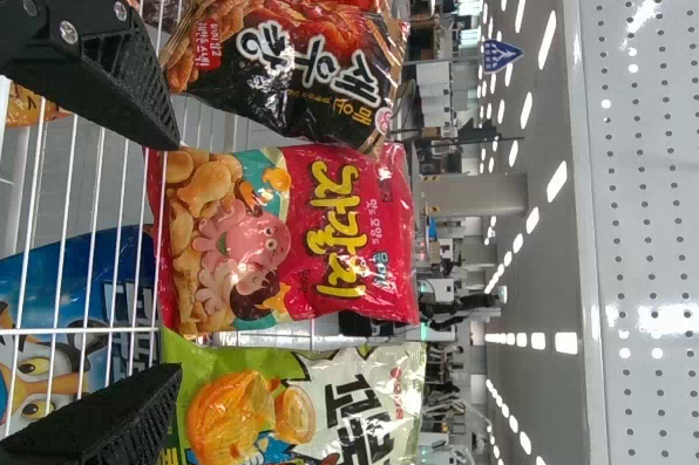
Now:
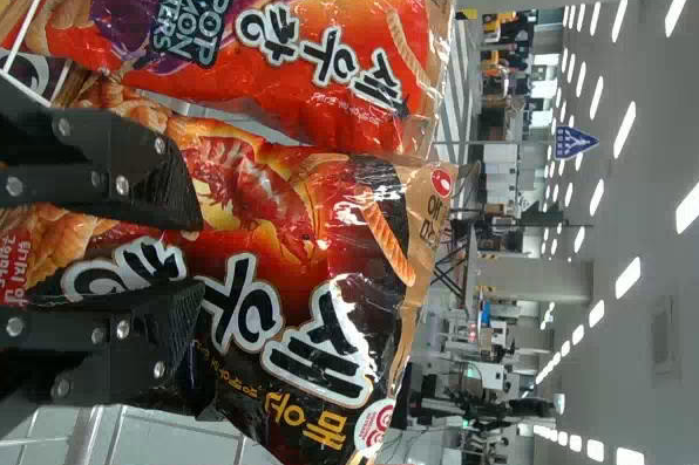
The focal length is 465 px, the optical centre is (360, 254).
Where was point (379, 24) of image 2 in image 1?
out of view
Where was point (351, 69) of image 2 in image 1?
out of view
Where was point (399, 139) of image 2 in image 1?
out of view
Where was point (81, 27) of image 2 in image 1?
out of view
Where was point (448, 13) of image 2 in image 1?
out of view
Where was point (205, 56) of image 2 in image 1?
out of view
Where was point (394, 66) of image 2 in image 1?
out of view
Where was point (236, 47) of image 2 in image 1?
out of view
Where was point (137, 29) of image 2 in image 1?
out of view
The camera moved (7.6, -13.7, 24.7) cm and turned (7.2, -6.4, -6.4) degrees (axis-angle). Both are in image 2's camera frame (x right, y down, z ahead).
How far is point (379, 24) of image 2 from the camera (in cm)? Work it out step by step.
Match in image 1: out of view, so can't triangulate
Estimated depth ≈ 24.5 cm
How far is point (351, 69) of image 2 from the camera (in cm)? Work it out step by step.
Match in image 1: out of view, so can't triangulate
Estimated depth ≈ 24.0 cm
